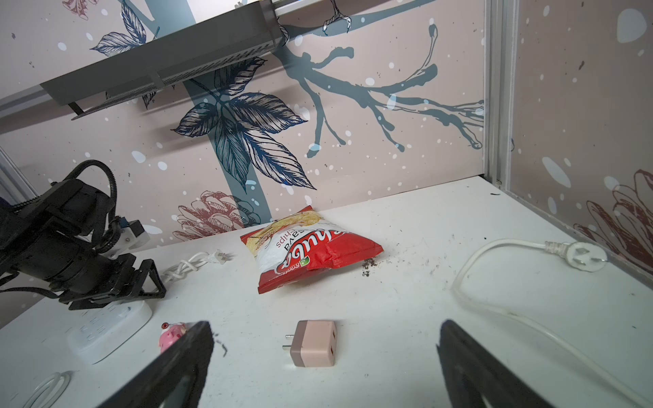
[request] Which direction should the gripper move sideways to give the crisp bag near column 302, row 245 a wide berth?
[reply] right
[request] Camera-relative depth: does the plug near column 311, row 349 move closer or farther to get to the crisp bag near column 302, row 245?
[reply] farther
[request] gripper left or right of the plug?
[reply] right
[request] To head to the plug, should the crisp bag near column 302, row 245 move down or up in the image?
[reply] down
